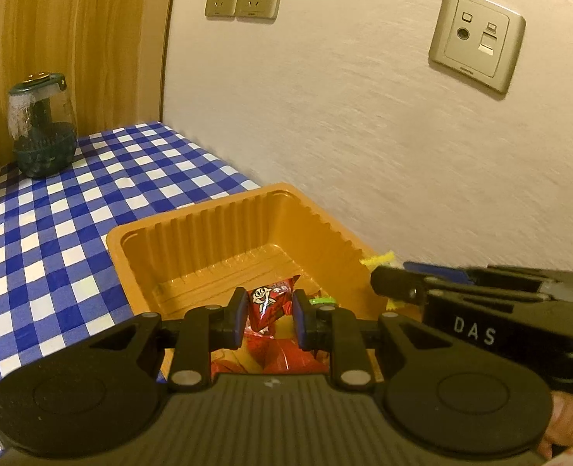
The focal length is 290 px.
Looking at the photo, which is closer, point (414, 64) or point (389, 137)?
point (414, 64)

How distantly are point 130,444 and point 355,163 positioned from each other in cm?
33.6

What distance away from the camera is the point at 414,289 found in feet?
0.47

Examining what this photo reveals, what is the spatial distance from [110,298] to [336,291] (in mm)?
233

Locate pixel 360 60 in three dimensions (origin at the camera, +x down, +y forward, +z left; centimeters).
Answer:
(-18.9, 27.2, -8.4)

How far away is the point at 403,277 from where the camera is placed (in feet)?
0.51

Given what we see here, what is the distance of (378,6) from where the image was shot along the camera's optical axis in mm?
226

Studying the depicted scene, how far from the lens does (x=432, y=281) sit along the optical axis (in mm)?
133

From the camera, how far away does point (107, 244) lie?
210 mm

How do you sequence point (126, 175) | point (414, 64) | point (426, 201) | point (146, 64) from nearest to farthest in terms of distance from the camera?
point (414, 64) < point (426, 201) < point (126, 175) < point (146, 64)

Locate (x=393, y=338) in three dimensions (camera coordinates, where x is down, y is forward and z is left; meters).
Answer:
(0.032, 0.078, -0.032)

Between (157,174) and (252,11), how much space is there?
0.29m

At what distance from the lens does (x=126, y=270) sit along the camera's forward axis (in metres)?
0.20

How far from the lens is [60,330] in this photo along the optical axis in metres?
0.20

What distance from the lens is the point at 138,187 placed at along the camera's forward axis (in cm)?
38.7

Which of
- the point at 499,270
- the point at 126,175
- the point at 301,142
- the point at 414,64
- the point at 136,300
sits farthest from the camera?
the point at 126,175

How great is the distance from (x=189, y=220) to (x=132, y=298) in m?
0.11

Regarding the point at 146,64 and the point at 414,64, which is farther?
the point at 146,64

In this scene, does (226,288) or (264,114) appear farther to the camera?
(264,114)

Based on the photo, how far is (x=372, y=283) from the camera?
0.18 meters

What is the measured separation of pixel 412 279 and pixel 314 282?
7.00 inches

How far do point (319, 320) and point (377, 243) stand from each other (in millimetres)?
267

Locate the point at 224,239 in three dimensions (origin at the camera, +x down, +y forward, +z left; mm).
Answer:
(6, 305, 66)
